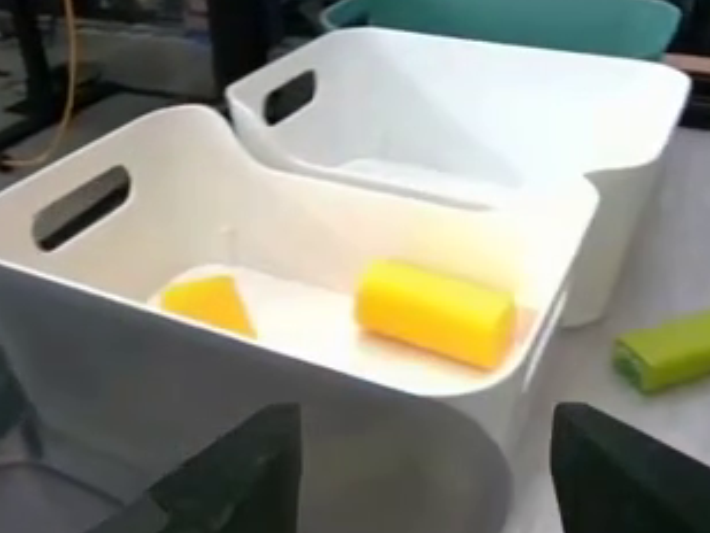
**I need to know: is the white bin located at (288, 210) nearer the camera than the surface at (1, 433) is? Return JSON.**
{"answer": false}

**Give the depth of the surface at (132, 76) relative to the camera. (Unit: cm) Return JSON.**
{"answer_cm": 324.1}

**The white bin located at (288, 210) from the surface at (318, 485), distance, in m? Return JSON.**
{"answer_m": 0.158}

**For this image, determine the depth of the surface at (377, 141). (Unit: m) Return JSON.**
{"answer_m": 0.457}

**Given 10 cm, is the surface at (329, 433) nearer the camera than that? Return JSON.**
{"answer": false}

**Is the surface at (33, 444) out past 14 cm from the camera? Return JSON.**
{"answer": true}

